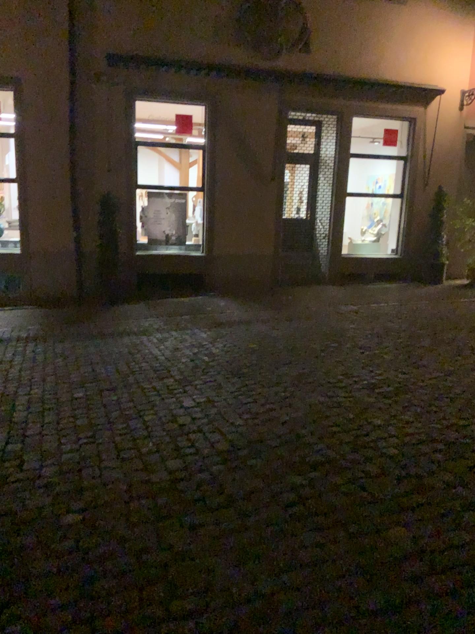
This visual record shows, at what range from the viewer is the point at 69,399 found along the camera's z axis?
472 centimetres

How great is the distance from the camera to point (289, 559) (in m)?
2.41

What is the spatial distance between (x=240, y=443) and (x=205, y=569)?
140cm

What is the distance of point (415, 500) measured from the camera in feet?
9.48

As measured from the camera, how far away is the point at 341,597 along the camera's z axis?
7.11 feet

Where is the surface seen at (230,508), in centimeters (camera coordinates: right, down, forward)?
(-4, 108, 286)

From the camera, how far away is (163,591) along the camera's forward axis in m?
2.22

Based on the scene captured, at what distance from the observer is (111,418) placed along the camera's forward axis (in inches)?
167

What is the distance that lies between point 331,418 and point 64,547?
2289 mm

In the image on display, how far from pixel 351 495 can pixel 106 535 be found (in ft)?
4.41

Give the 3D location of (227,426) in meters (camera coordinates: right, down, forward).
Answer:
(-0.07, 0.90, 4.05)

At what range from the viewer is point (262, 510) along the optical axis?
2.83 meters

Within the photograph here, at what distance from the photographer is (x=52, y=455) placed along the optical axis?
357 centimetres

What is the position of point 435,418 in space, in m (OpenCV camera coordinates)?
(1.55, 0.85, 4.09)

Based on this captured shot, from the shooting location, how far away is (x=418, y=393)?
4.69 meters
